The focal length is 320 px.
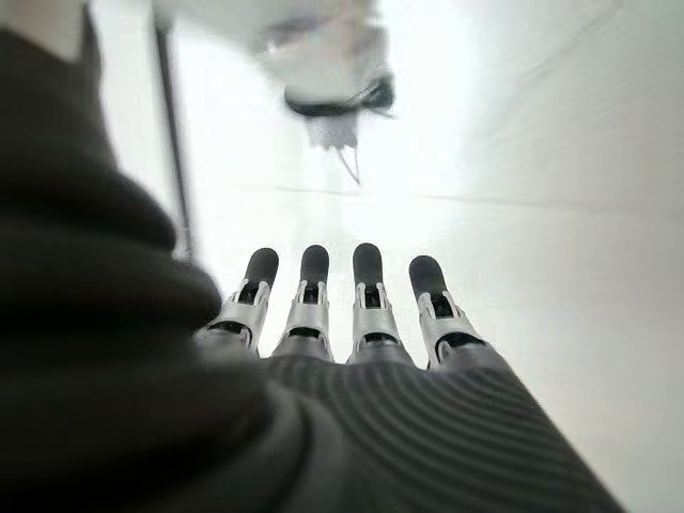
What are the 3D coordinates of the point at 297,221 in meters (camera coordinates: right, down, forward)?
(-0.031, -0.068, 0.573)

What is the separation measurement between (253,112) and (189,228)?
0.243 meters

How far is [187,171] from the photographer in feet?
1.895

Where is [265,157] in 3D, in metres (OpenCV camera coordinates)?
(-0.085, -0.175, 0.549)

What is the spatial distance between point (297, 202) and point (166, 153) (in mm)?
251

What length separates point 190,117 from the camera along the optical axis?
21.59 inches

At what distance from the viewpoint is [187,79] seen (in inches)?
20.86

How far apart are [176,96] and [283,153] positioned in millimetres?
204

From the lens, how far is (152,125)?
55.2 cm

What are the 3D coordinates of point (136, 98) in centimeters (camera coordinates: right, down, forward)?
(-29.3, -26.3, 52.1)

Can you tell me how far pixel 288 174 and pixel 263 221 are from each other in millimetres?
97

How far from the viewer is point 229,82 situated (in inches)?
20.58

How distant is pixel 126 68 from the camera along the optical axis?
1.619 feet

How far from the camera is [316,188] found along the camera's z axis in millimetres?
550

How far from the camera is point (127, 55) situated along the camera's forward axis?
48.8cm

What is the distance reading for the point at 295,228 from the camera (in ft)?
1.895

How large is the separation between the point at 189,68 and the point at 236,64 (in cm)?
8.2

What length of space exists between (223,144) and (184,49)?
156 millimetres
